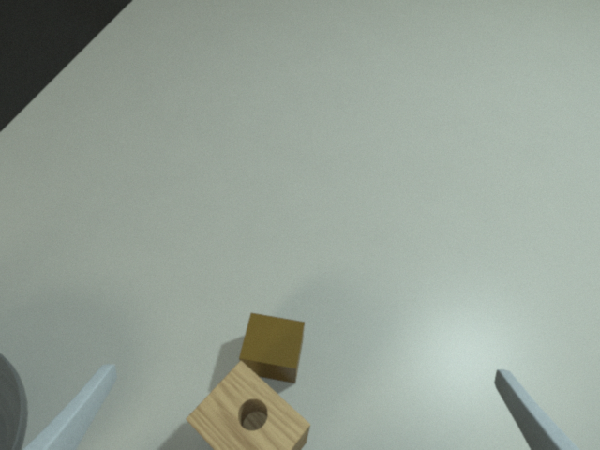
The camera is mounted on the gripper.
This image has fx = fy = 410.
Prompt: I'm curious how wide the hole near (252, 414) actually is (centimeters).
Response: roughly 2 cm

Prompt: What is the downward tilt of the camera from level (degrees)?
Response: roughly 54 degrees

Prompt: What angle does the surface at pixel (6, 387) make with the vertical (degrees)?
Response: roughly 43 degrees

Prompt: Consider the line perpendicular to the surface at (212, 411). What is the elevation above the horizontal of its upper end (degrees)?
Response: roughly 90 degrees

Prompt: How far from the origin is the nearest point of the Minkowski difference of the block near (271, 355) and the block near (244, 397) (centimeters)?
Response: roughly 1 cm

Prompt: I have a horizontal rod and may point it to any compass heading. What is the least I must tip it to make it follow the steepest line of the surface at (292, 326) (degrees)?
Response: roughly 0 degrees

